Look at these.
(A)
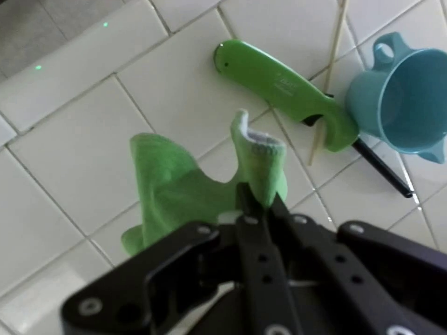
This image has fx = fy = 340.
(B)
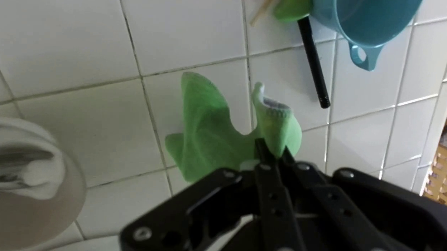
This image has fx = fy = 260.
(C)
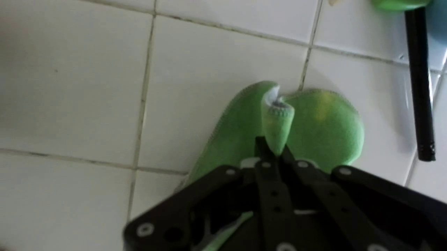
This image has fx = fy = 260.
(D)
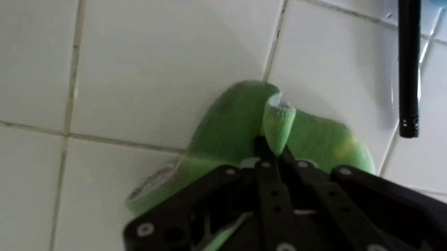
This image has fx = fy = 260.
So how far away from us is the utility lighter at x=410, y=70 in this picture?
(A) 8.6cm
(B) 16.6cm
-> (B)
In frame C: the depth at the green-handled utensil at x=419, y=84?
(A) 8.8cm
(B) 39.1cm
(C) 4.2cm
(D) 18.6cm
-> (D)
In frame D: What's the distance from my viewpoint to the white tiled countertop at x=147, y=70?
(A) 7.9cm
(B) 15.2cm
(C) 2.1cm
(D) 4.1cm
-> (B)
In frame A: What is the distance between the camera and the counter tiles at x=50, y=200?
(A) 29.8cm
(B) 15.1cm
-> (A)
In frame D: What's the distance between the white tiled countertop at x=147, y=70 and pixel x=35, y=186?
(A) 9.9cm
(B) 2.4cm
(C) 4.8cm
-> (A)
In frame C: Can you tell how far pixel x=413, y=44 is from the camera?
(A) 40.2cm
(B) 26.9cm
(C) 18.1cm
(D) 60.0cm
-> (C)
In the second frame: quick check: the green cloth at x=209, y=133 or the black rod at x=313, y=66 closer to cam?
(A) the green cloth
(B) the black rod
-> (A)
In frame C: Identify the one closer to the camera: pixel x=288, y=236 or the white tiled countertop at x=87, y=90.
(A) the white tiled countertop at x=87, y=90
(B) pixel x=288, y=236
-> (B)
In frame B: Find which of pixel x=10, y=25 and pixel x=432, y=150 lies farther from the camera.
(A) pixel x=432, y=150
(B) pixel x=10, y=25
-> (A)
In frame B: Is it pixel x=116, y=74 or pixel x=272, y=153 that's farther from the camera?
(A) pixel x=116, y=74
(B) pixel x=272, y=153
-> (A)
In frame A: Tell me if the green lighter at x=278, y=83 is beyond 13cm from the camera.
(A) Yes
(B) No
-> (A)
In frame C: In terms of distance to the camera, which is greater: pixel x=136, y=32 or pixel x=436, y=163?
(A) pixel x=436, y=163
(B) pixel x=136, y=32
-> (A)
